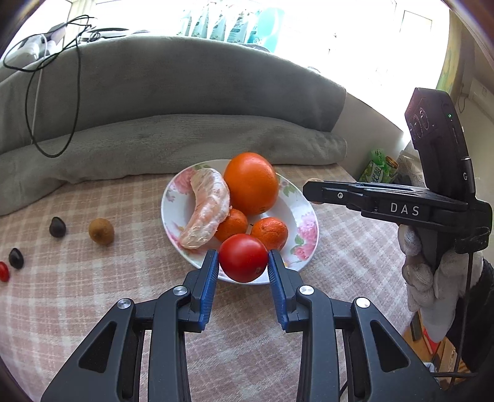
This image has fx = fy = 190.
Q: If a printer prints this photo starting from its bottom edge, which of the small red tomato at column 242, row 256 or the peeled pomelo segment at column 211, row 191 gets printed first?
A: the small red tomato
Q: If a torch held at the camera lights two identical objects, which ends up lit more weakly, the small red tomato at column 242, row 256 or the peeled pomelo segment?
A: the peeled pomelo segment
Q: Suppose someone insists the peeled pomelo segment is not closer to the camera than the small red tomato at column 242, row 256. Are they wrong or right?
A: right
